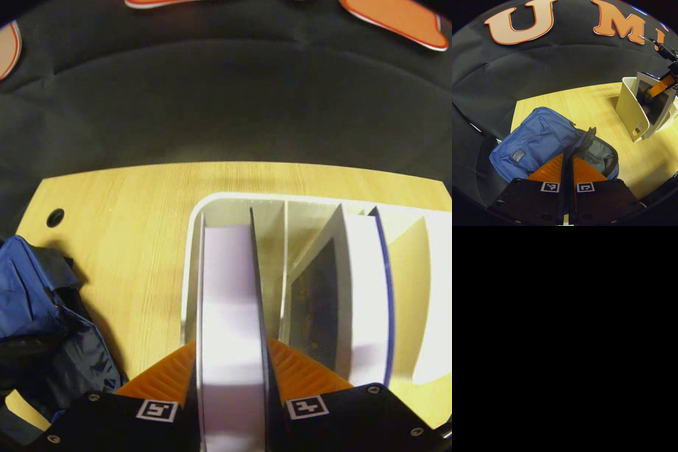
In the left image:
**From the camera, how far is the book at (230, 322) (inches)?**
4.8

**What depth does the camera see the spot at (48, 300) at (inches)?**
9.6

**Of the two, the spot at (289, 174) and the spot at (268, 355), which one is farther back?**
spot at (289, 174)

